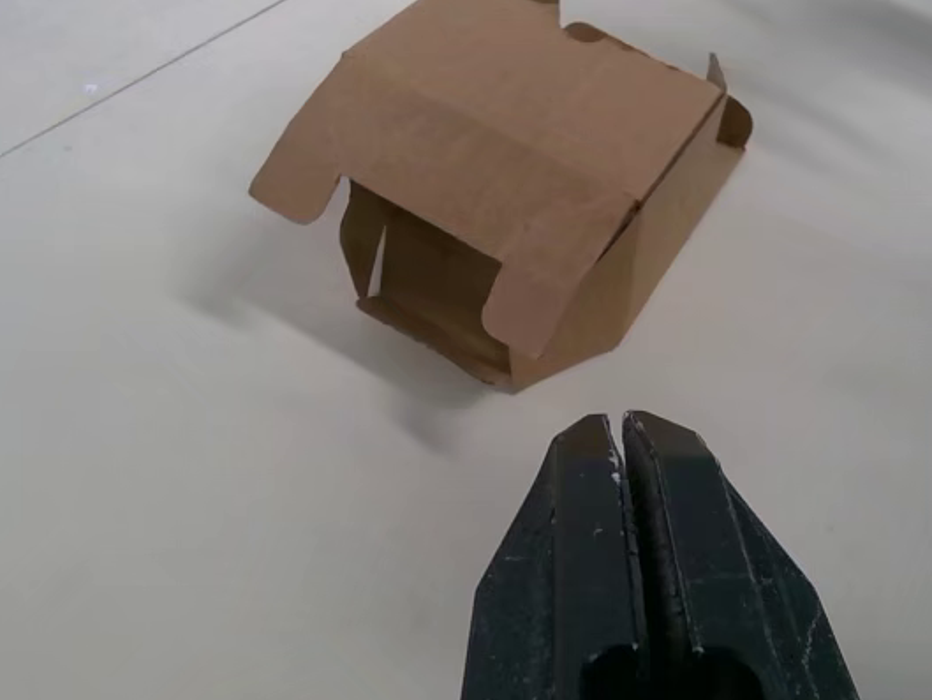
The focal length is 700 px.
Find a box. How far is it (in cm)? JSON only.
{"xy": [534, 164], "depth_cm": 21.0}
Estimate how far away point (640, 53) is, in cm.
24.5
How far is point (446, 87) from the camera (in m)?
0.224
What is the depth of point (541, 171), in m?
0.208
